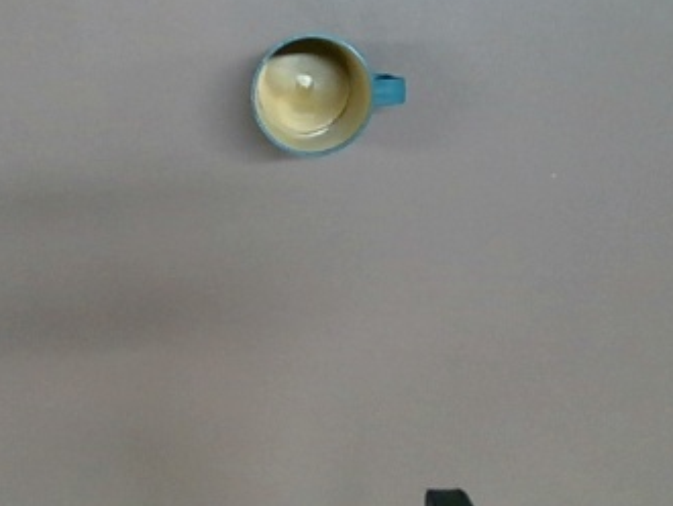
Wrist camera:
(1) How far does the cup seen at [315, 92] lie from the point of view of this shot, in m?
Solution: 0.619
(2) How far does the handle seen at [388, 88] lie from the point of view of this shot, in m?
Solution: 0.599
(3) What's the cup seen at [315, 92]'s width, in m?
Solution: 0.094
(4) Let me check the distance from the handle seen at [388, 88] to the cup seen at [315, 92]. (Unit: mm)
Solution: 58
